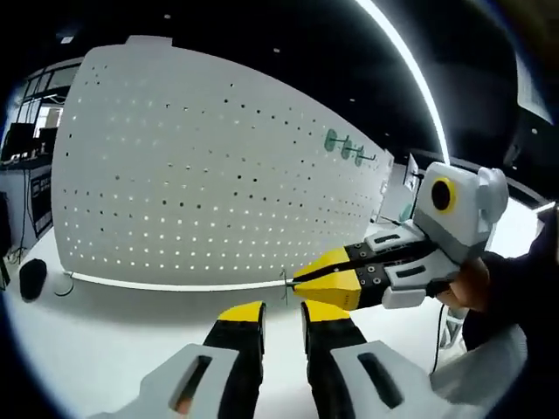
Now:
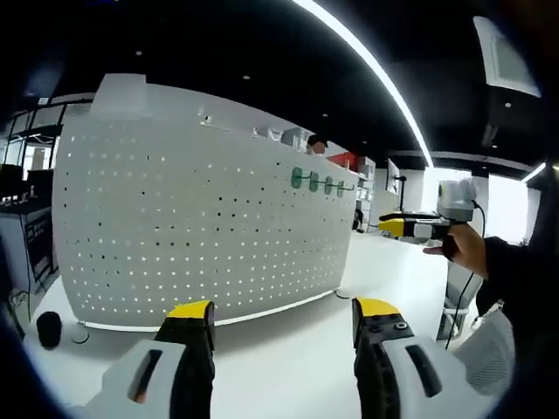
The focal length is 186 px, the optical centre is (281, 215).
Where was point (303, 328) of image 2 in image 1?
hidden
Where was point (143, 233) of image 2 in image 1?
[150, 189]
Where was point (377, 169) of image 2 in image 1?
[395, 164]
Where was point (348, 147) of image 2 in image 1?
[371, 136]
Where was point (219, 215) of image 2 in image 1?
[239, 177]
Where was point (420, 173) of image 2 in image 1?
hidden
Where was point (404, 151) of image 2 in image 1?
[425, 151]
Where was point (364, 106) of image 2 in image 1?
[392, 99]
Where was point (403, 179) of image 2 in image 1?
[420, 177]
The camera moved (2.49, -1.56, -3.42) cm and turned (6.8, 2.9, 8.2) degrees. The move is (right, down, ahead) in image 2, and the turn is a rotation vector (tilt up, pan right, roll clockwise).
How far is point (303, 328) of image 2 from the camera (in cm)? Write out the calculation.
In image 1: hidden, so can't triangulate
Depth by eye ≈ 34.5 cm
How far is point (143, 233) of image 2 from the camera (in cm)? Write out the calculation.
In image 1: (150, 189)
Lens distortion: too large to triangulate
Depth by eye ≈ 22.5 cm
